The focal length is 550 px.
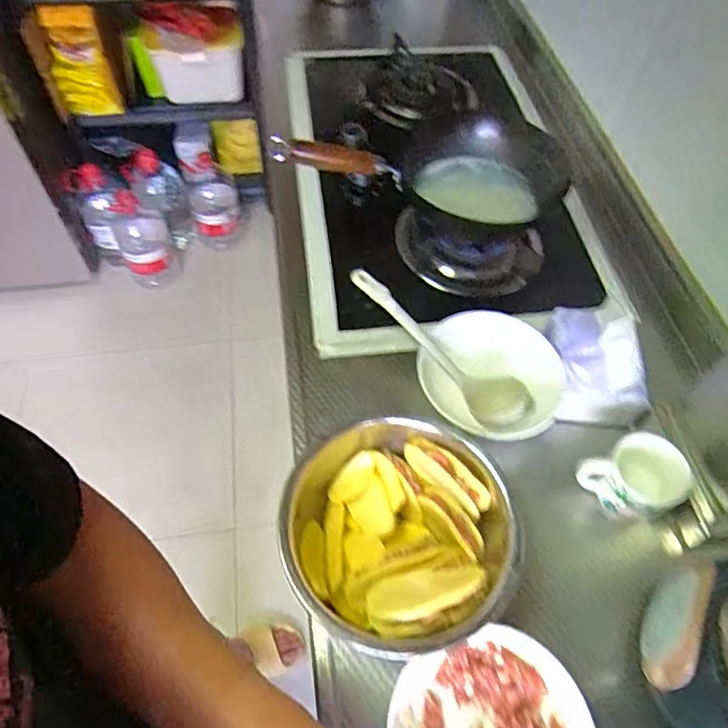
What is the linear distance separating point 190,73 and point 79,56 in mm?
284

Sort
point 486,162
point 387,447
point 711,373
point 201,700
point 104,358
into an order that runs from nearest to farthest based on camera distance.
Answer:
1. point 201,700
2. point 387,447
3. point 711,373
4. point 486,162
5. point 104,358

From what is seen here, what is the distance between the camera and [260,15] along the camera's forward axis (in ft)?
4.724

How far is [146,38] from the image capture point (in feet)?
4.882

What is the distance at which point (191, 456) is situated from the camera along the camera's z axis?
1.706m

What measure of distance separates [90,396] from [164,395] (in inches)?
9.04

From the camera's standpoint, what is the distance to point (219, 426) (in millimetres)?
1723

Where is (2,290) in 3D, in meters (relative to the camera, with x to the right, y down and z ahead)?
(-1.181, -0.239, 1.789)

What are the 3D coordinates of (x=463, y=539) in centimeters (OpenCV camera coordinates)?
(10.5, 18.6, 58.2)

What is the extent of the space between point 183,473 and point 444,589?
1.346 meters

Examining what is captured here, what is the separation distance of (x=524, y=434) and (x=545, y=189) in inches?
13.92

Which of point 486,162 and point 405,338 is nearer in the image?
point 405,338

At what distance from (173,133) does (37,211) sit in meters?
0.468

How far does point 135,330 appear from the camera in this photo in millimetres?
1826

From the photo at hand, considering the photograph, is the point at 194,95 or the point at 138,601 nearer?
the point at 138,601

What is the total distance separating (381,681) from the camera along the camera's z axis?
532 mm

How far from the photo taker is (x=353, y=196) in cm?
92.6

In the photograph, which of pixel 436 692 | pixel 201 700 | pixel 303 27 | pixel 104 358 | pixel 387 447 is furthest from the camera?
pixel 104 358

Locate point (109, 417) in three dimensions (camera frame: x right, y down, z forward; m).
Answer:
(-0.803, 0.167, 1.728)

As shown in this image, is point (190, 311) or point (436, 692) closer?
point (436, 692)

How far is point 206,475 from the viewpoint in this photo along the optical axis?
5.525 ft

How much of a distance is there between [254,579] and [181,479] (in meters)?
0.480

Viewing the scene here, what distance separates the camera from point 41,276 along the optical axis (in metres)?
1.798
